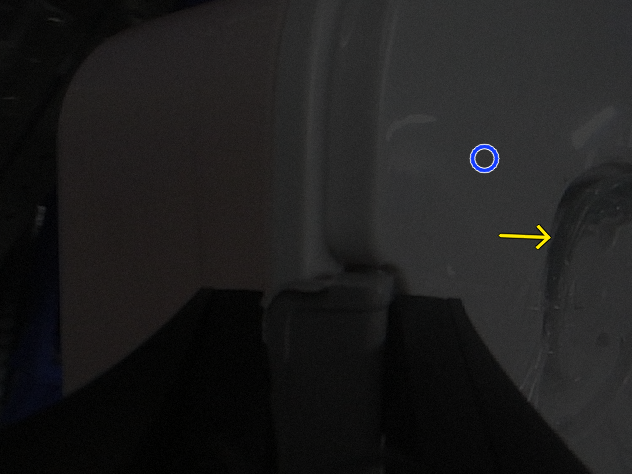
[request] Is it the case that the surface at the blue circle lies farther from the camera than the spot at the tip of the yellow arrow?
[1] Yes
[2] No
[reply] [2] No
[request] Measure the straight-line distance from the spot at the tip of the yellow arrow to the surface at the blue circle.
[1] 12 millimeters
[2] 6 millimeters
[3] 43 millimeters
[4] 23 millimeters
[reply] [3] 43 millimeters
